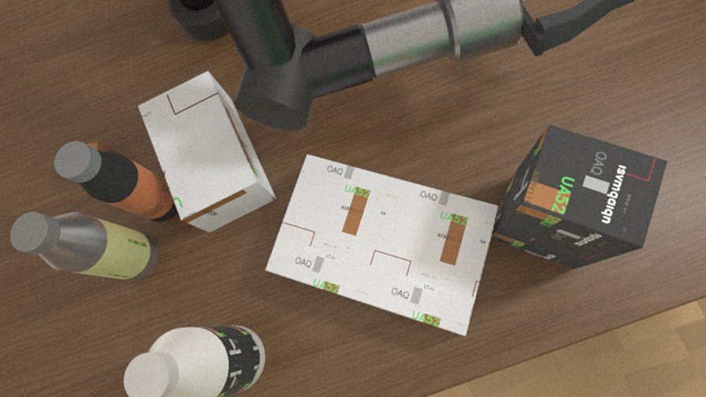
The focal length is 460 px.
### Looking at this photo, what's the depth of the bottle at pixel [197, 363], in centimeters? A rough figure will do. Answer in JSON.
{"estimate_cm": 31}

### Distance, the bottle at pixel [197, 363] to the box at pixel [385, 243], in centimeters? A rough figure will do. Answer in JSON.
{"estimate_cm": 18}

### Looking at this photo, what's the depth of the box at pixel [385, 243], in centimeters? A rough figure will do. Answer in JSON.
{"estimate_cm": 40}

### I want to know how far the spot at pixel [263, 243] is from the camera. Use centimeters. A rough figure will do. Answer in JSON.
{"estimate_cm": 46}

